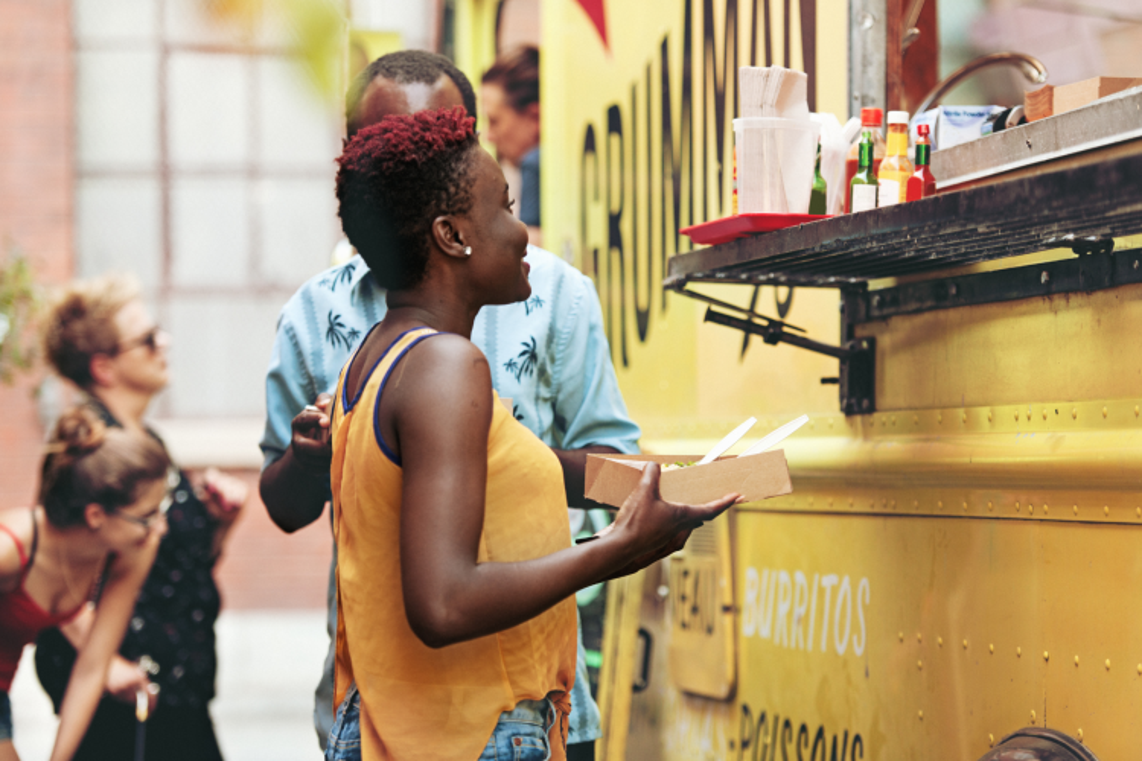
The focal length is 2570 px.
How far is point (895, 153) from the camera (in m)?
4.129
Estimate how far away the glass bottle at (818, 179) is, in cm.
440.2
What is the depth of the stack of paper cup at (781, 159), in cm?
426.2
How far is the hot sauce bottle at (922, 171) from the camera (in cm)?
412.1
